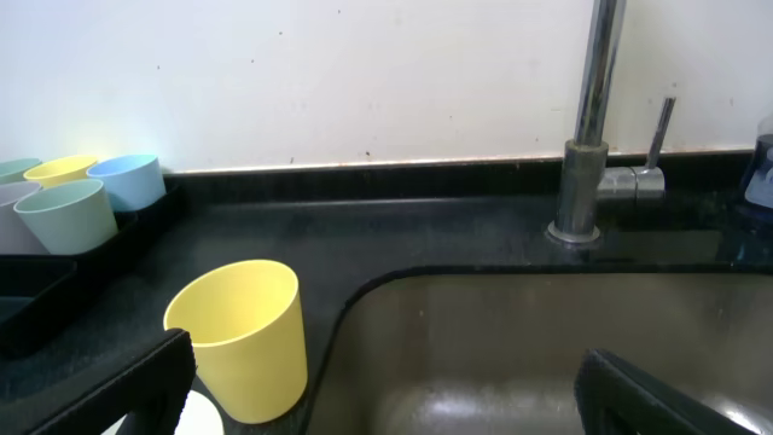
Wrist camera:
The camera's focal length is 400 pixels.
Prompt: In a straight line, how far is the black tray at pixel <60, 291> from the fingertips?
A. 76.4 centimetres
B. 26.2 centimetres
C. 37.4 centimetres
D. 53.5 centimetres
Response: C

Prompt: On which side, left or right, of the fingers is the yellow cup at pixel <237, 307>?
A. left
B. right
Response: A

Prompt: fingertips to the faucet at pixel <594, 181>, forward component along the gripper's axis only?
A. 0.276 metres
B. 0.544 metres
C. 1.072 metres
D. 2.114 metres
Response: A

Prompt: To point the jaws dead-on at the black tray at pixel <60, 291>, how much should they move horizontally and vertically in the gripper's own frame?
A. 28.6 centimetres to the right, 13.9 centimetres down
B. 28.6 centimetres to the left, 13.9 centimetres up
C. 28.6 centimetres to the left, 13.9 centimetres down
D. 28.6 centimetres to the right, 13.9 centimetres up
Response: C

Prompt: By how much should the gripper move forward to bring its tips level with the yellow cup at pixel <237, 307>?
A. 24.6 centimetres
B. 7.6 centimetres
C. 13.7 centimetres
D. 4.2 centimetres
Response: C

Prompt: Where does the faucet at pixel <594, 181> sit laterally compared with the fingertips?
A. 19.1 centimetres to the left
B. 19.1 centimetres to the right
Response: B

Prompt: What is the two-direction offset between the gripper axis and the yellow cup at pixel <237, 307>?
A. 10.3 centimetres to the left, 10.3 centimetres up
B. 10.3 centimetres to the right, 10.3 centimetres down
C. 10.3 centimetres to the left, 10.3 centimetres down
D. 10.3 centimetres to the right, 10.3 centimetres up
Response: C

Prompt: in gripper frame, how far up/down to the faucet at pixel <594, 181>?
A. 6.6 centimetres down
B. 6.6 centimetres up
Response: A

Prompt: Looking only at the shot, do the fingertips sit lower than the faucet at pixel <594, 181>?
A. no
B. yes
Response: B

